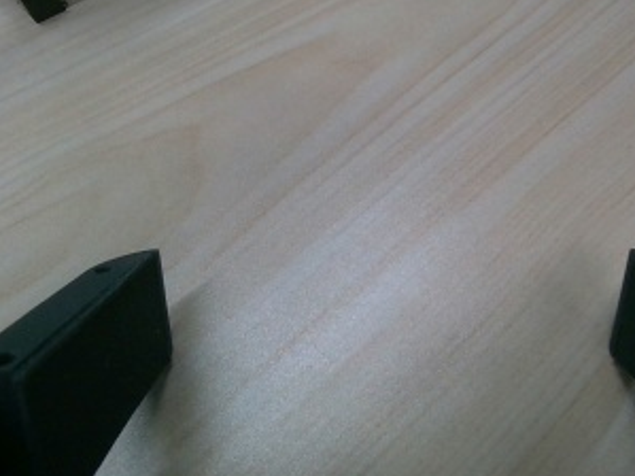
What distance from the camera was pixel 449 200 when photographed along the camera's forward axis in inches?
5.56

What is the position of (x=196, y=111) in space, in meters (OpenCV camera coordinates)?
(-0.043, -0.045, 0.166)

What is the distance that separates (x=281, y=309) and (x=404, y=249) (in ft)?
0.130

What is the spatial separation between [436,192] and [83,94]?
13.2 centimetres

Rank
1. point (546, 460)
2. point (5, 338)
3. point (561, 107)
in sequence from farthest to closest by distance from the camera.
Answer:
1. point (561, 107)
2. point (546, 460)
3. point (5, 338)

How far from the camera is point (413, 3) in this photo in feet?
0.615

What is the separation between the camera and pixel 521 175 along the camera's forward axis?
143 mm

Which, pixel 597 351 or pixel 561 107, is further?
pixel 561 107

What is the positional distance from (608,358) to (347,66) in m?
0.128

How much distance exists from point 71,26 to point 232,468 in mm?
182

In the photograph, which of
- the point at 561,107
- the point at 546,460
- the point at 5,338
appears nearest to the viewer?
the point at 5,338

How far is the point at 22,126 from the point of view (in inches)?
6.58

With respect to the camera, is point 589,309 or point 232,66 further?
point 232,66

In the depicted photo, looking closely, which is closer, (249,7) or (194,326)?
(194,326)

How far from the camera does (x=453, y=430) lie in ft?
0.361

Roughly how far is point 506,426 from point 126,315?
0.090 m

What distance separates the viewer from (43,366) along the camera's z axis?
0.207 feet

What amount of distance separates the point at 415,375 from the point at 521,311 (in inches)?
1.36

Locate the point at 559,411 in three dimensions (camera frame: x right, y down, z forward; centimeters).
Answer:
(6.0, 4.3, 11.0)

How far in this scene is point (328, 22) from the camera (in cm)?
18.5

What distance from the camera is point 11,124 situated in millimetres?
168

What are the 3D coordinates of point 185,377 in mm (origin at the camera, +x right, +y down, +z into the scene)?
(-34, 36, 120)

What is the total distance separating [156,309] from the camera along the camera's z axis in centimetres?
9.3
